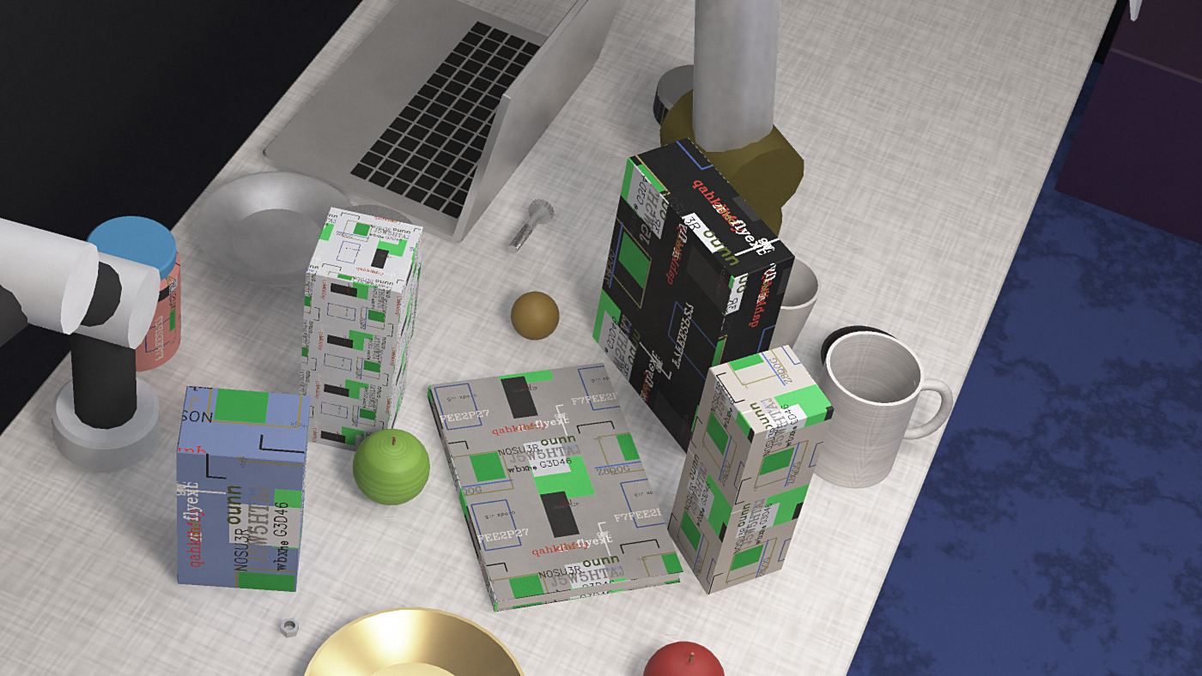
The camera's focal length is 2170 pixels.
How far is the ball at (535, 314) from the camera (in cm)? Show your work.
True size ≈ 4.2 cm
Edges: (535, 292), (535, 340)
Size in pixels = 340 − 292 = 48 px
Depth = focal length × true size / size in pixels = 2170 × 4.2 / 48 = 189.9 cm
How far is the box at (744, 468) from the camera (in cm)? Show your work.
True size ≈ 9.7 cm
Edges: (687, 453), (808, 485)
Size in pixels = √((808 − 687)² + (485 − 453)²) = 125 px
Depth = focal length × true size / size in pixels = 2170 × 9.7 / 125 = 168.4 cm
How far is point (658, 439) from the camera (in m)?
1.846
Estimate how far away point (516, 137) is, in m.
1.953
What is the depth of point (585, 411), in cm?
183.7
